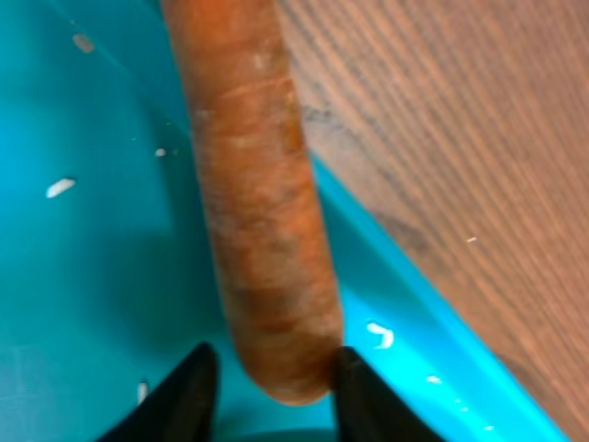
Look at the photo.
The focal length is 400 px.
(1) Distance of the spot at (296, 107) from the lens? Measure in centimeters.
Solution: Around 8.4 cm.
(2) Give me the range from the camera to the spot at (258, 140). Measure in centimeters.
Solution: Around 7.8 cm.
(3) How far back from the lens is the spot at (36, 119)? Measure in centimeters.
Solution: Around 8.4 cm.
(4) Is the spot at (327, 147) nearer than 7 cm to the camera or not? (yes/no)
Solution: No.
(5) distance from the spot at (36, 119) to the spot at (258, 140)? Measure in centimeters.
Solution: Around 5.0 cm.
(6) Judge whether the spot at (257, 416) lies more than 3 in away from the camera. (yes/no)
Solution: Yes.
